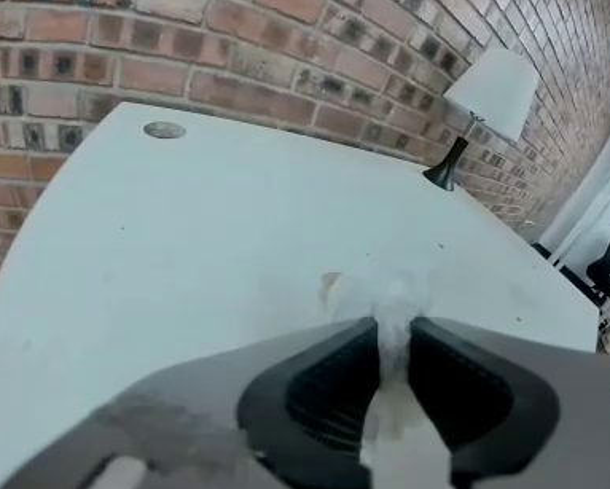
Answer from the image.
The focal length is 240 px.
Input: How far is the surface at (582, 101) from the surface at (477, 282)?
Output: It comes to 160.0 cm.
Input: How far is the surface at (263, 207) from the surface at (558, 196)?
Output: It comes to 273.4 cm.
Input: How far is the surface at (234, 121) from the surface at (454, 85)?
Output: It comes to 47.5 cm.
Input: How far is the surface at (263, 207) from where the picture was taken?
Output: Looks like 26.6 cm.
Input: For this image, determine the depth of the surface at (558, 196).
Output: The depth is 145.6 cm.
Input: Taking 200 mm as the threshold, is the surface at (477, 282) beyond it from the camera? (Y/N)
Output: Y
